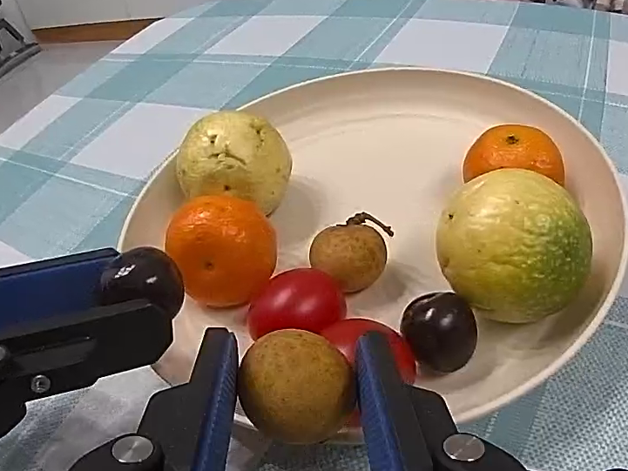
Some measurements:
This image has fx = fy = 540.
The real width of the glossy dark plum-like fruit @ (435,325) is roughly 2.1cm.
Between the plate @ (378,140) and the glossy dark plum-like fruit @ (435,325), the greater distance from the camera belongs to the plate.
The distance separating the glossy dark plum-like fruit @ (435,325) and the plate @ (378,140) is roughly 12.8cm.
